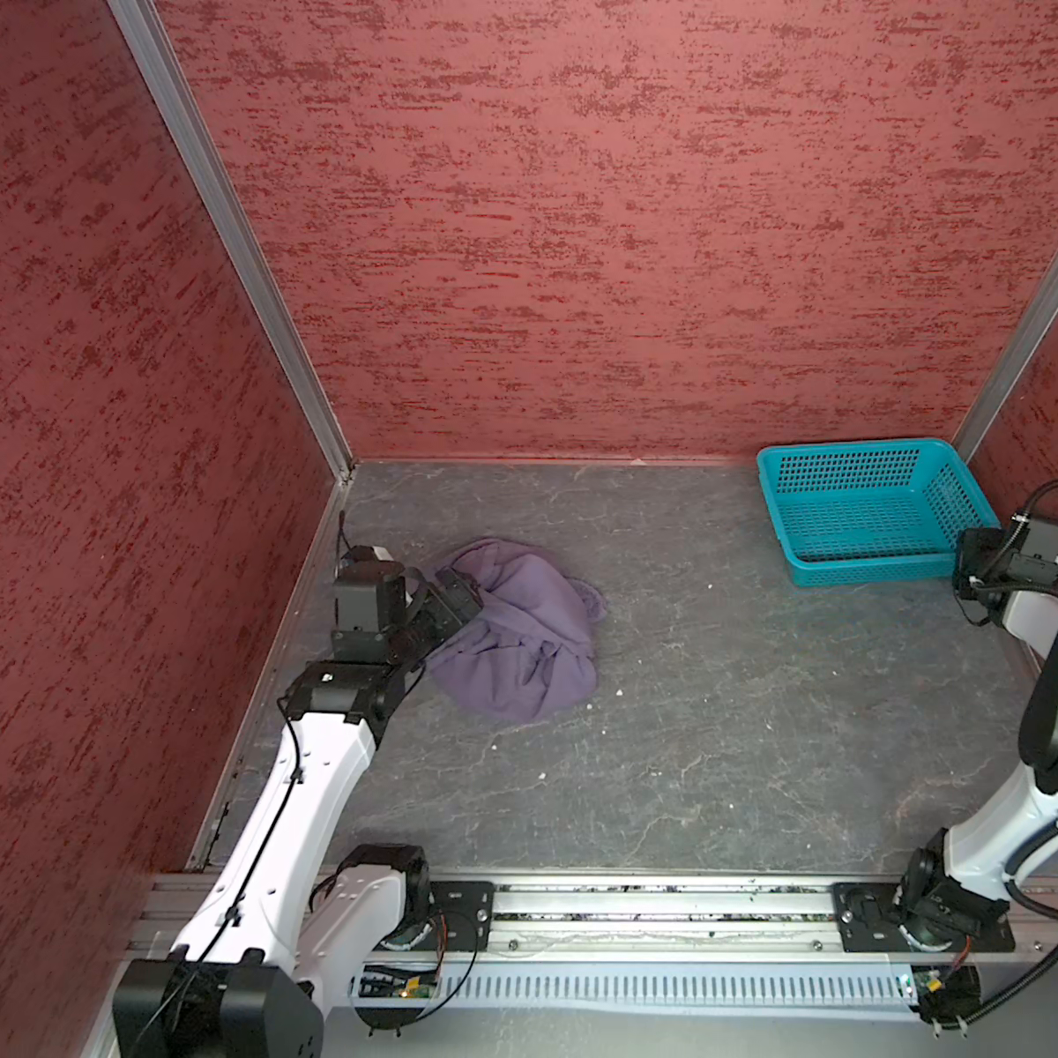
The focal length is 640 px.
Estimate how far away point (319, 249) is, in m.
0.943
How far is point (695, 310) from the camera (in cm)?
101.2
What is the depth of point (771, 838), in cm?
81.8
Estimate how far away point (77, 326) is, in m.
0.656
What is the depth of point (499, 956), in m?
0.739
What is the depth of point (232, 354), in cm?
92.0
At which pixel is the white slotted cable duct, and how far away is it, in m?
(510, 987), 0.716 m
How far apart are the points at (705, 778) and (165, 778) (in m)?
0.686
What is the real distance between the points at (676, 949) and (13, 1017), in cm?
64.7
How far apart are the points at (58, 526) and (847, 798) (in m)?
0.964
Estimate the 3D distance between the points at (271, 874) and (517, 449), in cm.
91.5
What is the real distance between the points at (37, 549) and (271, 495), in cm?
42.8
